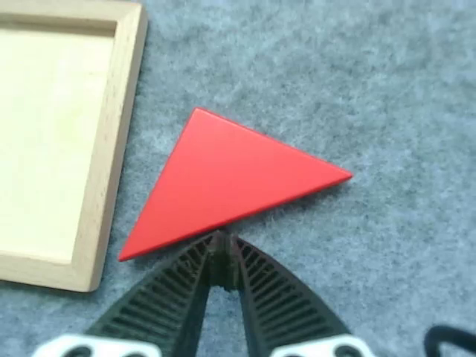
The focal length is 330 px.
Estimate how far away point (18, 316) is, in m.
0.136
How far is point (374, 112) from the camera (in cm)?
13.6
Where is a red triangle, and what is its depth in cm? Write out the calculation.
Pixel: (227, 172)
Edges: (196, 108), (236, 219)
Size in pixels = sqrt((236 - 196)**2 + (219 - 108)**2) = 118 px
Actual size ~ 4.6 cm
Distance = focal length * actual size / size in pixels = 330 * 4.6 / 118 = 12.9 cm
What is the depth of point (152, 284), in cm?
9.6
